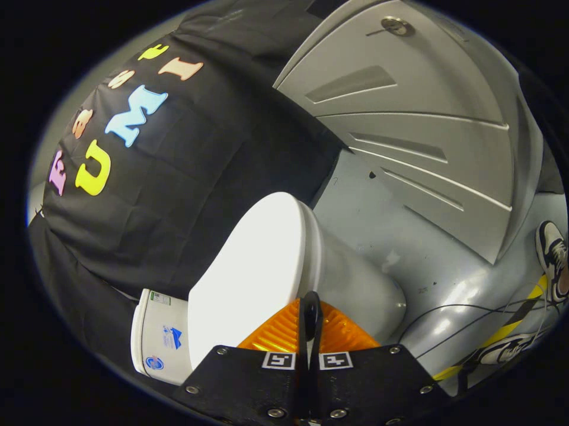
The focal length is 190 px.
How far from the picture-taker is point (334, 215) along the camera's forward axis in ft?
2.823

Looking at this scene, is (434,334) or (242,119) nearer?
(434,334)

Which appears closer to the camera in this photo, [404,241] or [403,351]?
[403,351]

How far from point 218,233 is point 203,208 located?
17.3cm

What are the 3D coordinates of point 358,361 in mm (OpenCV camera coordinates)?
(28, 72, 53)

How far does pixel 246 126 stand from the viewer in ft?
2.883

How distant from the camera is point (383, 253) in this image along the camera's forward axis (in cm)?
55.2

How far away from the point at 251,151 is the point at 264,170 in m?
0.136

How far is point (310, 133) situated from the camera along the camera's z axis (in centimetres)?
102.2

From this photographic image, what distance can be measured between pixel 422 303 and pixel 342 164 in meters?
0.882

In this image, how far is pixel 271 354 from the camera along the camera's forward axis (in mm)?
65

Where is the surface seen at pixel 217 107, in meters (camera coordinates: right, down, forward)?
(-0.356, -0.598, 0.790)

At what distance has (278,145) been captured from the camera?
3.187 ft

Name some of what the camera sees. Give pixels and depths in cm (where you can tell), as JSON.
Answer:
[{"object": "grey metal locker", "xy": [421, 118]}, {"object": "white tank", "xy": [157, 338]}, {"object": "white toilet lid", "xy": [258, 267]}, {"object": "grey floor", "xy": [368, 213], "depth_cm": 68.8}, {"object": "yellow-black tape strip", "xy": [507, 329]}, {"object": "grey-white bowl", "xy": [359, 290]}]

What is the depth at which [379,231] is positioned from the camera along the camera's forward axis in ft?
1.995

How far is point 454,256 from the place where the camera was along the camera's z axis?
0.344m

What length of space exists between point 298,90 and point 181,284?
121.1cm
